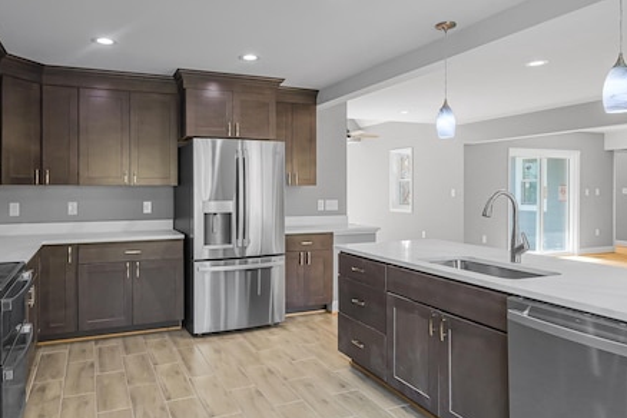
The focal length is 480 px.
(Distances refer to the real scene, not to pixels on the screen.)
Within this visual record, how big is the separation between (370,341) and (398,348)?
1.05ft

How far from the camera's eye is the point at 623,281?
2.26 m

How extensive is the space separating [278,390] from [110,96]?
9.87 ft

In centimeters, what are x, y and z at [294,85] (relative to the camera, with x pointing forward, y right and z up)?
(499, -21, 128)

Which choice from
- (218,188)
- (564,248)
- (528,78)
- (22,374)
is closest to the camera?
(22,374)

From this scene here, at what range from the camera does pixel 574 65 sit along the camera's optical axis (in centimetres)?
476

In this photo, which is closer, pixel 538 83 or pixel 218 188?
pixel 218 188

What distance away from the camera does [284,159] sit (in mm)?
4667

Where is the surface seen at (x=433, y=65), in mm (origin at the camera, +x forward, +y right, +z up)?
(3647, 864, 1052)

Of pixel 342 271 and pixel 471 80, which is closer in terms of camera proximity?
pixel 342 271

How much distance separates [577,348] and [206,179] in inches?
124

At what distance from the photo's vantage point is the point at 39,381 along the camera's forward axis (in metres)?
3.11

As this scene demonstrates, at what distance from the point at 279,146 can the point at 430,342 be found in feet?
8.24

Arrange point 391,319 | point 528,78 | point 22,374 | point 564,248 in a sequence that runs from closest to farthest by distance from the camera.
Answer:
point 22,374, point 391,319, point 528,78, point 564,248

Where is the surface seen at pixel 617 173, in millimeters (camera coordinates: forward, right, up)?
(11182, 6604, 751)

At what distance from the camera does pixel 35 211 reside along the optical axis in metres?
4.27

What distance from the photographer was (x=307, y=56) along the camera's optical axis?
156 inches

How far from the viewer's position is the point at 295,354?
12.5ft

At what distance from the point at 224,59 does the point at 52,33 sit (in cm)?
130

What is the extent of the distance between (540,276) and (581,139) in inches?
340

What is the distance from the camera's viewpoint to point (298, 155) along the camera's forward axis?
17.0 feet

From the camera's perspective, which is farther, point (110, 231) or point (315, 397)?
point (110, 231)

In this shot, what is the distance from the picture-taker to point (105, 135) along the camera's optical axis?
427cm
